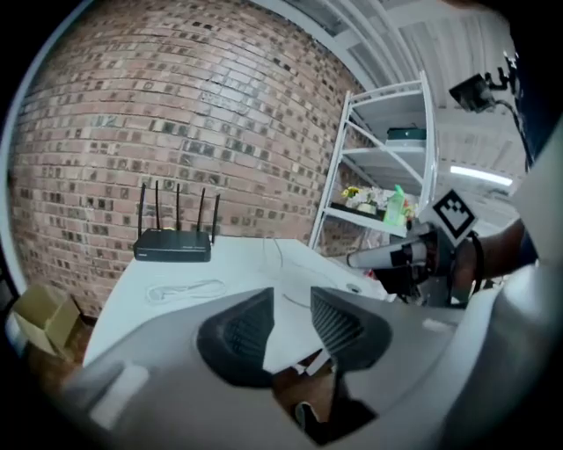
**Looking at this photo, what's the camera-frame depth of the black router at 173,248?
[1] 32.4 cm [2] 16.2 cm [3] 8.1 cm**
[1]

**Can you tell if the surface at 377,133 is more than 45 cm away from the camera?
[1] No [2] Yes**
[2]

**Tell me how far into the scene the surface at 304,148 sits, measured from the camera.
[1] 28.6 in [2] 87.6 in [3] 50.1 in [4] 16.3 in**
[1]

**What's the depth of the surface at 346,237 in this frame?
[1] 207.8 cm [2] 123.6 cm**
[2]

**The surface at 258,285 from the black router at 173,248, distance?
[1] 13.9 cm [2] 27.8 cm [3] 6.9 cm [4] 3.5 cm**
[2]

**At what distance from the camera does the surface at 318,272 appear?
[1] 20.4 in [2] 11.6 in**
[1]

